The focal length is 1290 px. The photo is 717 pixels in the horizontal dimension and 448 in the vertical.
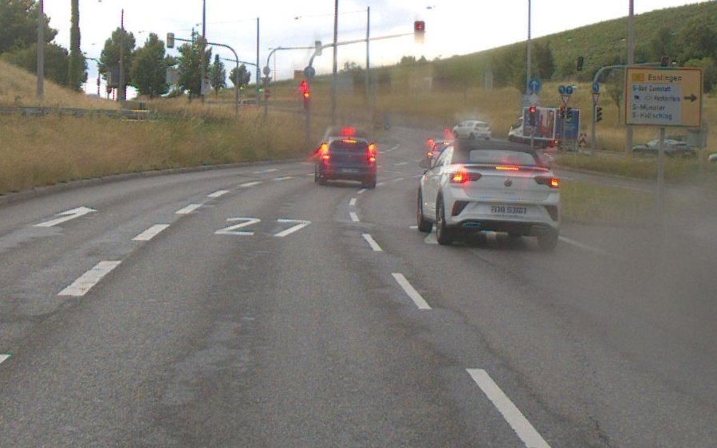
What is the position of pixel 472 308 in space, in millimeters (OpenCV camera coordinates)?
(1042, 737, 11980)

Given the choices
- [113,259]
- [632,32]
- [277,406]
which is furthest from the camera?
[632,32]

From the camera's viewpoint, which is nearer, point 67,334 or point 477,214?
point 67,334

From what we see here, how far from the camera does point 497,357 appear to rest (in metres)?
9.36

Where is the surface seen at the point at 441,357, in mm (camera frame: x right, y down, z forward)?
(579, 891, 9194)

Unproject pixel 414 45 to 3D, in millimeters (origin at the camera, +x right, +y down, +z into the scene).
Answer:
(2687, -8157, 61673)

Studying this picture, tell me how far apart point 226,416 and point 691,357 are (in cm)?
424

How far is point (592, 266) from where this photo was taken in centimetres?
1690

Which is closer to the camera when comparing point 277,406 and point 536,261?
point 277,406

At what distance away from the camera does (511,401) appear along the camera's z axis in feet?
25.4

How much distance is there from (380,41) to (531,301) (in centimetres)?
5125

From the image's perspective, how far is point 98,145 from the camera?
3631cm

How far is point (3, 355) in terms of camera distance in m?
8.67

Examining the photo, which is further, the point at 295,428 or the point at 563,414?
the point at 563,414

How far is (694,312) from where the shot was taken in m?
12.5

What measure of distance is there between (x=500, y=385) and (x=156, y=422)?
240 cm

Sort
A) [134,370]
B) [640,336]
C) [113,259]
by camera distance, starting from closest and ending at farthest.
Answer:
[134,370]
[640,336]
[113,259]

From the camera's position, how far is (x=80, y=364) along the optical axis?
27.8ft

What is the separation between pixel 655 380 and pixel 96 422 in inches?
150

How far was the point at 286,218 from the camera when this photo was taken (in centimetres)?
2415

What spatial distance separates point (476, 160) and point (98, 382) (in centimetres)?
1160

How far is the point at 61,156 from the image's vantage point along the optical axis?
3036cm

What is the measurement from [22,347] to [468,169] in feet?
34.5
